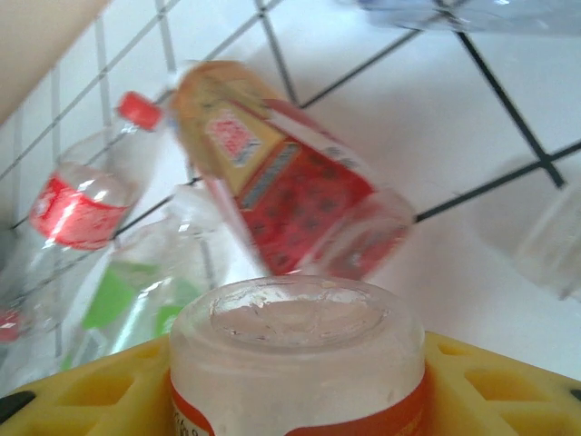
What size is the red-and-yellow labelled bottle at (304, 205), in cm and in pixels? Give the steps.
Actual size ≈ 14.4 cm
Edge pixels: (171, 102), (379, 264)
Size in pixels = sqrt((379 - 171)^2 + (264 - 102)^2) = 264 px
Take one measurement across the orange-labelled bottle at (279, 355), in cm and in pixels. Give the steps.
Actual size ≈ 5.2 cm
Edge pixels: (170, 355), (424, 355)
Size in pixels = 424 - 170 = 254 px
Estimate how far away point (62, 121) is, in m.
0.427
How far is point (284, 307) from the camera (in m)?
0.086
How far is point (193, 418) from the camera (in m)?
0.065
